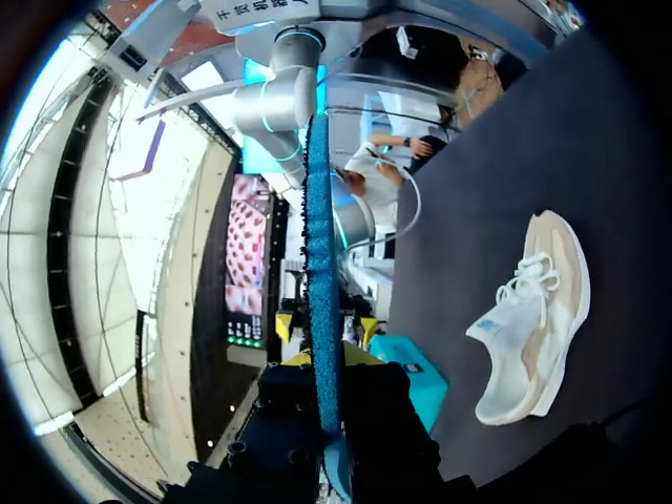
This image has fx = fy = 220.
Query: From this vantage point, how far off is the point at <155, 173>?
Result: roughly 3.37 m
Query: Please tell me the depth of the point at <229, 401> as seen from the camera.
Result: roughly 5.80 m
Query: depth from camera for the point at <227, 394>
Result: roughly 5.78 m
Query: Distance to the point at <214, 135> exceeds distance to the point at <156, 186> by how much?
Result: roughly 0.99 m
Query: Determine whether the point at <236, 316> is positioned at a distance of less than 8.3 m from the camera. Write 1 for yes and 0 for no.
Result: 1
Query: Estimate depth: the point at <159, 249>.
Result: roughly 4.10 m
